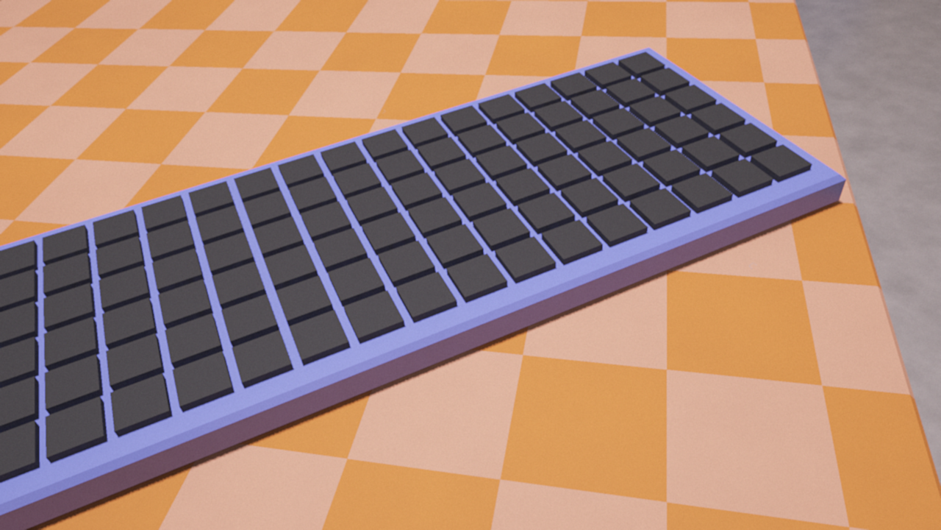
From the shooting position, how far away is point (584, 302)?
0.839ft

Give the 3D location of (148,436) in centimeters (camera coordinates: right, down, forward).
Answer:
(-9.6, 5.1, 21.4)

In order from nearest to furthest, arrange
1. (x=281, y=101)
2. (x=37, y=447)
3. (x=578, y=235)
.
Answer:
1. (x=37, y=447)
2. (x=578, y=235)
3. (x=281, y=101)

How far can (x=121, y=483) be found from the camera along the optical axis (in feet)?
0.70

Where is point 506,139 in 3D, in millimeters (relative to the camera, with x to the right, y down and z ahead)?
(16, -55, 314)

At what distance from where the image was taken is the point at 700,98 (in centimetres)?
32.1

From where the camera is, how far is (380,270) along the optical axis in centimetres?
25.9

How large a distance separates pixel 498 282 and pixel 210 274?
10.7 cm

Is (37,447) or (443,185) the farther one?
(443,185)

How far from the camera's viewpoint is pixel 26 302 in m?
0.26

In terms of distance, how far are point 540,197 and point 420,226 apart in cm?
4.8

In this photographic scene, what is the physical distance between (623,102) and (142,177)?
0.743ft

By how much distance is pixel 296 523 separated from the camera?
20.5 cm

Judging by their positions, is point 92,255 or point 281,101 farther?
point 281,101

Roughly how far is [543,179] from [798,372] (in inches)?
4.69

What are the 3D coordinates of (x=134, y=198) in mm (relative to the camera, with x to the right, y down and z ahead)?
(-153, -30, 327)

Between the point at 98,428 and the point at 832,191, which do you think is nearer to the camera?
the point at 98,428

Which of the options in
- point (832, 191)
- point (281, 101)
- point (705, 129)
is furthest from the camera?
point (281, 101)

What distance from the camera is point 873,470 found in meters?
0.20

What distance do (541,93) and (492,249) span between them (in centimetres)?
10.7

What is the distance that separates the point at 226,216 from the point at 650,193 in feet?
0.54

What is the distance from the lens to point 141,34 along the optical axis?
45.8cm

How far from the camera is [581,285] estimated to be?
24.9cm
